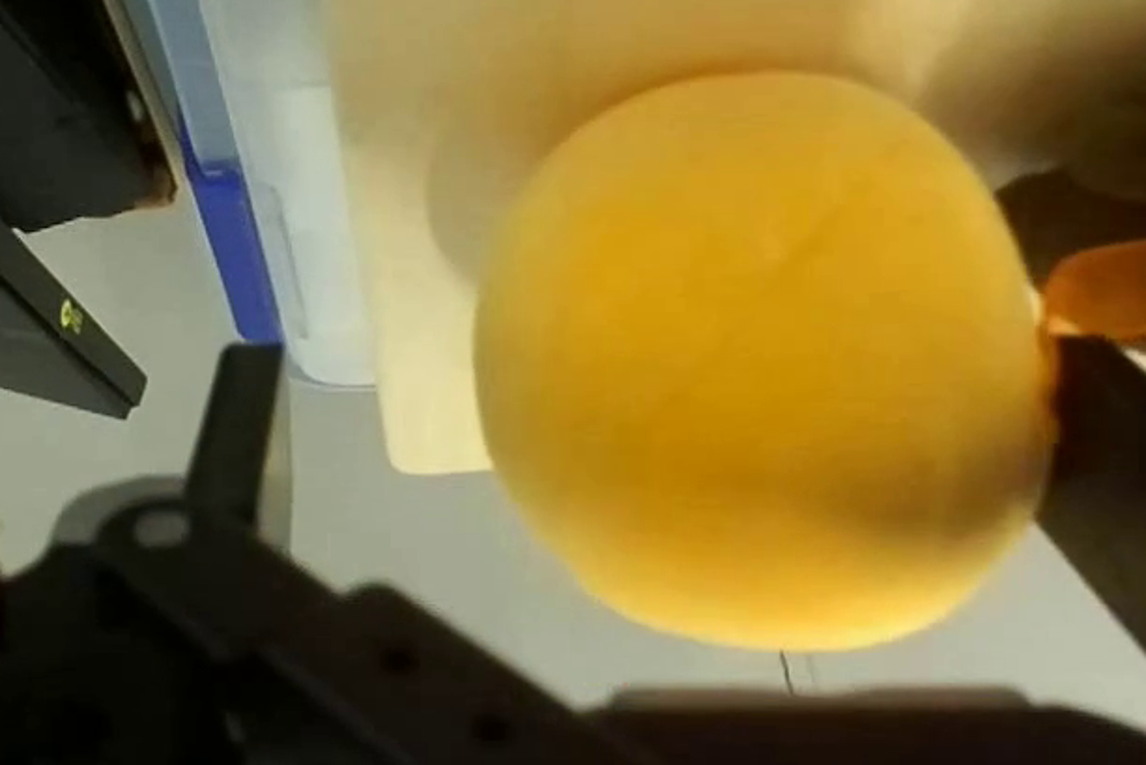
Right or left? Which way must the yellow plushie be moved for it to appear horizontally centred in the photo? -> left
Compared with 33 mm, is the yellow plushie wider? Reply YES or NO. -> YES.
